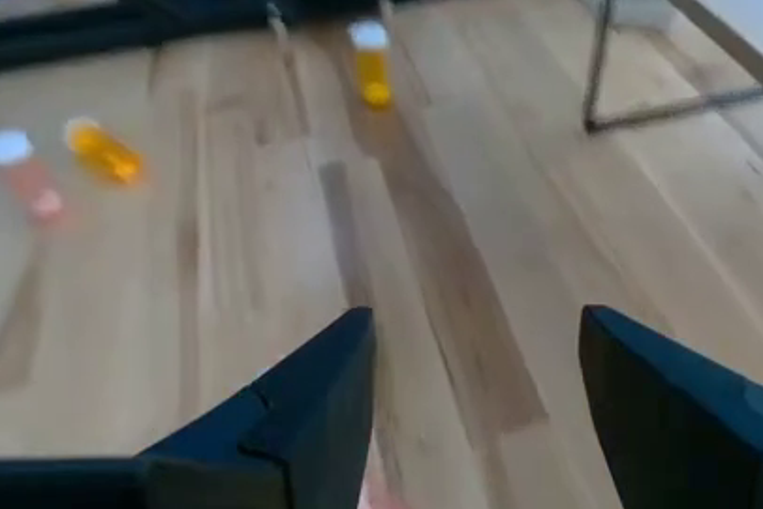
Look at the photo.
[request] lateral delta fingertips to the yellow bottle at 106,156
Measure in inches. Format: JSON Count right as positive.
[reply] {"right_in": -9.9}
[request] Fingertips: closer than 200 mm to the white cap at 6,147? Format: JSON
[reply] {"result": false}
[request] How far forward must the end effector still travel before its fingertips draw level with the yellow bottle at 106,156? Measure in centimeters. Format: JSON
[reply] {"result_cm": 34.5}
